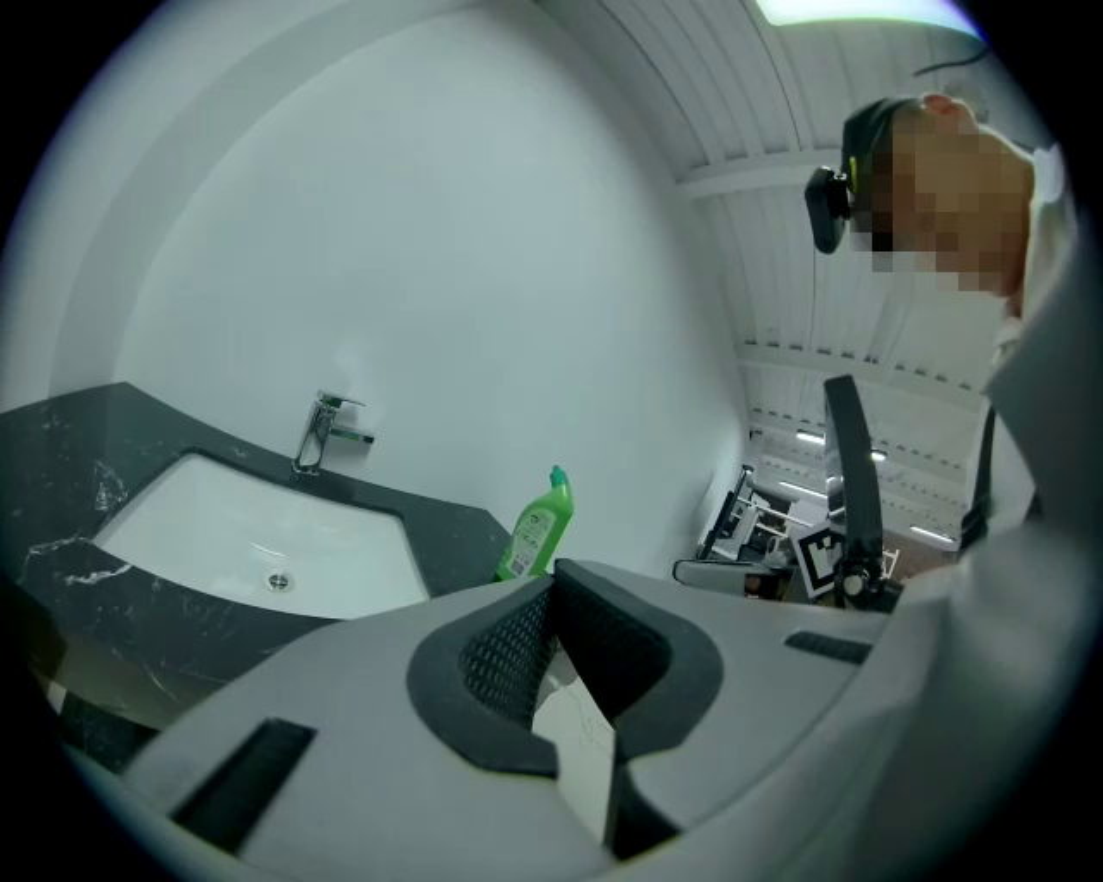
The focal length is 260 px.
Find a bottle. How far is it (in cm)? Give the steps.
Location: (538, 526)
Edge pixels: (519, 518), (560, 538)
Span in pixels = sqrt((560 - 519)^2 + (538 - 518)^2) = 46 px
Actual span ≈ 8.3 cm
Depth = focal length * actual span / span in pixels = 260 * 8.3 / 46 = 46.9 cm
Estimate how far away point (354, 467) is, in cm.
53.5
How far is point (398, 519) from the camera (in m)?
0.496
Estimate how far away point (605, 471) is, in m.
1.231
